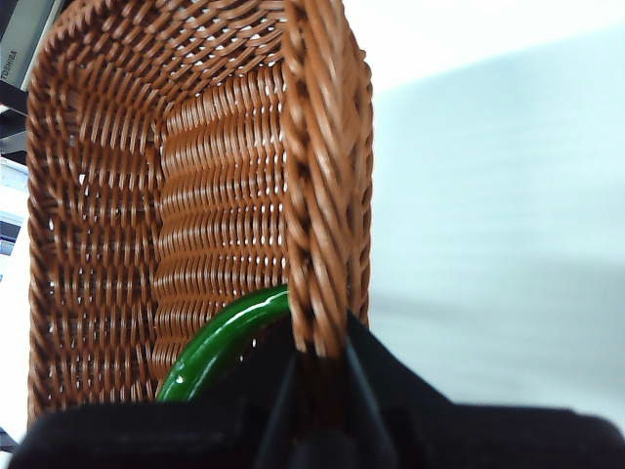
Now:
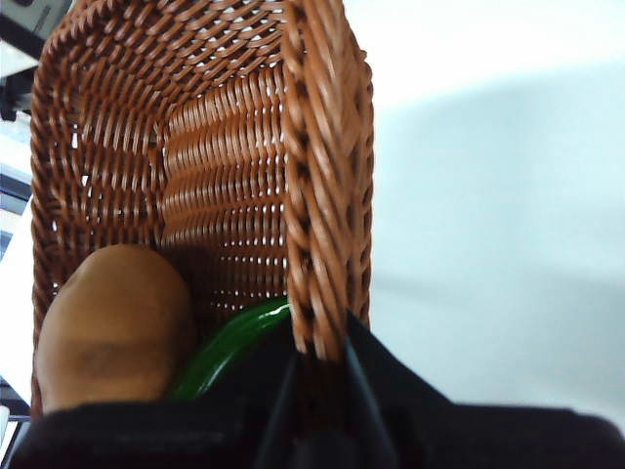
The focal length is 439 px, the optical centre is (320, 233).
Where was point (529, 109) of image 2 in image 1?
[475, 107]
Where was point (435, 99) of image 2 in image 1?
[388, 105]
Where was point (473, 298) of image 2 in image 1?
[434, 297]
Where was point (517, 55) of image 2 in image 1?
[461, 55]
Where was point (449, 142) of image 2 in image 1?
[403, 145]
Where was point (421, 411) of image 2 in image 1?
on the gripper
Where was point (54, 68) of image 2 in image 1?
moved
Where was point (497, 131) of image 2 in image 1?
[447, 131]
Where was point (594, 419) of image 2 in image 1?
on the gripper
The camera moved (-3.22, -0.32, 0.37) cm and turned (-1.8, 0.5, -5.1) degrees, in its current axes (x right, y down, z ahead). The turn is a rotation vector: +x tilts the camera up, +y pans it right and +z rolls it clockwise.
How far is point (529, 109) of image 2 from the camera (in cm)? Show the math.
In image 1: (475, 107)
Lens distortion: small
Without the rotation = (475, 107) rotated by (1.8, -0.5, 5.1) degrees = (483, 107)
Disparity in x = 483 − 529 = -46 px
Pixels from centre = 483 − 320 = 163 px
Depth = (focal length × move right − pixels from centre × move ahead) ÷ disparity = (439 × (-3.22) − 163 × 0.37) ÷ (-46) = (-1413.58 − 60.31) ÷ (-46) = -1473.89 ÷ (-46) = 32.0 cm
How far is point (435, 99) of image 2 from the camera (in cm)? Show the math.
In image 1: (388, 105)
Lens distortion: small
Without the rotation = (388, 105) rotated by (1.8, -0.5, 5.1) degrees = (397, 97)
Disparity in x = 397 − 435 = -38 px
Pixels from centre = 397 − 320 = 77 px
Depth = (focal length × move right − pixels from centre × move ahead) ÷ disparity = (439 × (-3.22) − 77 × 0.37) ÷ (-38) = (-1413.58 − 28.49) ÷ (-38) = -1442.07 ÷ (-38) = 37.9 cm
